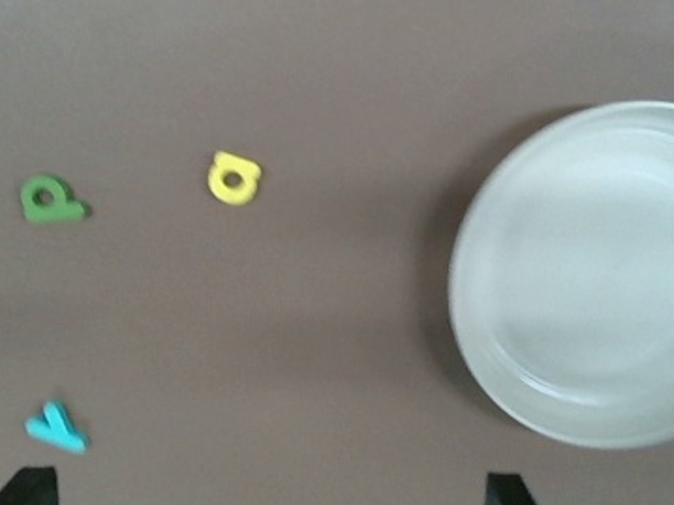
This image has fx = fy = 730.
camera range to pixel <196, 68>: 0.383 m.
pixel <23, 70> depth (from camera): 0.378 m.
closer one (pixel <184, 196>, pixel <515, 487>): Pixel <515, 487>.
range to pixel <350, 504>: 0.455 m.
distance pixel <196, 68> to pixel <23, 70>: 0.091 m.
pixel <25, 387> depth from viewpoint: 0.424 m.
